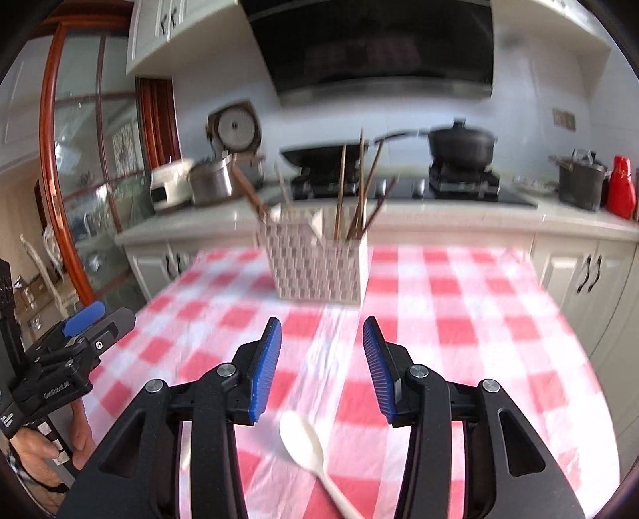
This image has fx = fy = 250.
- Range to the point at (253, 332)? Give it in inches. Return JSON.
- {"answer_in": 14.0}
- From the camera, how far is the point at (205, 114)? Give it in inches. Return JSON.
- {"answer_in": 42.1}
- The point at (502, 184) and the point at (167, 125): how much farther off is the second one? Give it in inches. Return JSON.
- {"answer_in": 14.5}
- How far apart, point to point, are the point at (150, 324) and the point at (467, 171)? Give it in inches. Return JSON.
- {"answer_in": 35.7}
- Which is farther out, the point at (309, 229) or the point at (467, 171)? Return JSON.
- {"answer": "point at (467, 171)"}
